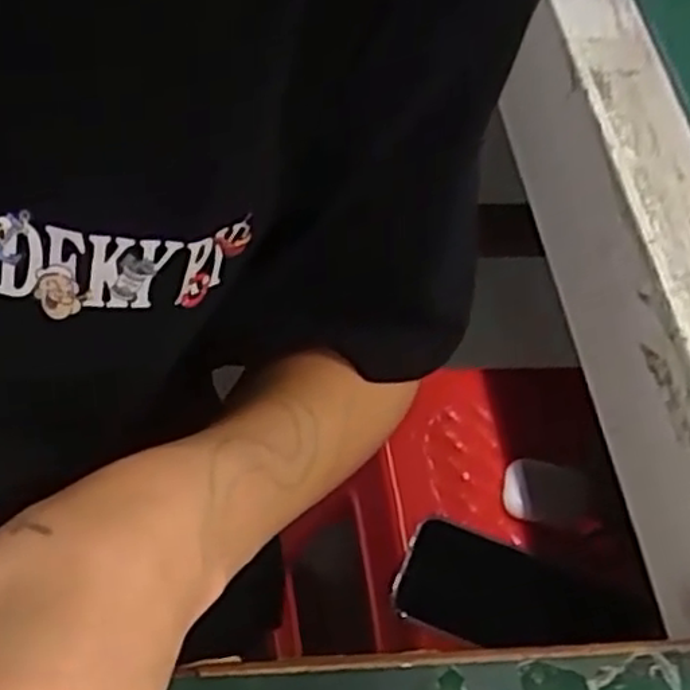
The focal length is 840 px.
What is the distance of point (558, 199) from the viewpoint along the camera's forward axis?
41.0 centimetres

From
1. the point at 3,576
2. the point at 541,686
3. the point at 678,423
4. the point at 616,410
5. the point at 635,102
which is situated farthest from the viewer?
the point at 635,102

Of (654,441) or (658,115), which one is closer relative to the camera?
(654,441)

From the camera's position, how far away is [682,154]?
0.380 m

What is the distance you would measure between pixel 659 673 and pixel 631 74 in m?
0.266

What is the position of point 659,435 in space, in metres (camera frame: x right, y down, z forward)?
(0.113, 0.036, 0.332)

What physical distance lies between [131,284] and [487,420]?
44.1 centimetres

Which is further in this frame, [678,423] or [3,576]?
[678,423]

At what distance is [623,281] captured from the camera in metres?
0.360

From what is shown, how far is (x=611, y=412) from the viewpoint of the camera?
36.1 centimetres

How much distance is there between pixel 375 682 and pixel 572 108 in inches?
10.83

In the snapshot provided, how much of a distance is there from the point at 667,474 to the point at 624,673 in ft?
0.330

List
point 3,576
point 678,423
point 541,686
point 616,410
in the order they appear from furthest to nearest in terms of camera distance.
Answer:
point 616,410 → point 678,423 → point 541,686 → point 3,576

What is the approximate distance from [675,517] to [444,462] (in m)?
0.309

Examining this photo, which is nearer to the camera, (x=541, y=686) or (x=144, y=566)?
(x=144, y=566)

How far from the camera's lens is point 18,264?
23.0 cm

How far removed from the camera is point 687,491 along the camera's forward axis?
31.5 centimetres

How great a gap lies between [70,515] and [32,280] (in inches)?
2.98

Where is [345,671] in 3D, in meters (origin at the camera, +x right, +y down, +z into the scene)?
(0.000, 0.093, 0.230)

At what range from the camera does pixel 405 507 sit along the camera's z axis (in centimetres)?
59.0

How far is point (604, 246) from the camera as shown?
37.4cm

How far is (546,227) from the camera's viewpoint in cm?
42.0

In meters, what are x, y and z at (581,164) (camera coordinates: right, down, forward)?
(0.095, -0.071, 0.396)
